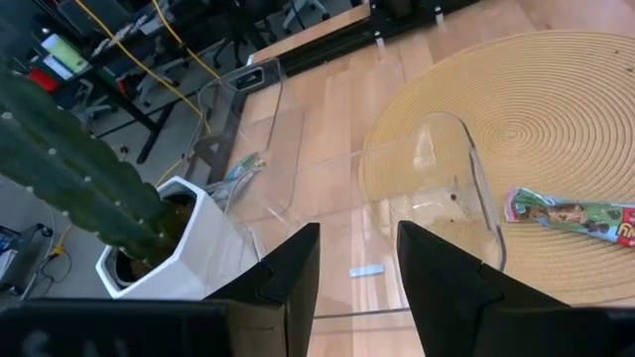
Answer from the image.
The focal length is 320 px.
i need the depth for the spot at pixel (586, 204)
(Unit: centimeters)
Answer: About 27.8 cm
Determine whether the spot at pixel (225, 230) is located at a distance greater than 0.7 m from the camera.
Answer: No
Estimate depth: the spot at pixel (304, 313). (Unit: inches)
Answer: About 3.1 in
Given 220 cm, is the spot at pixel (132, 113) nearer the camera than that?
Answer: No
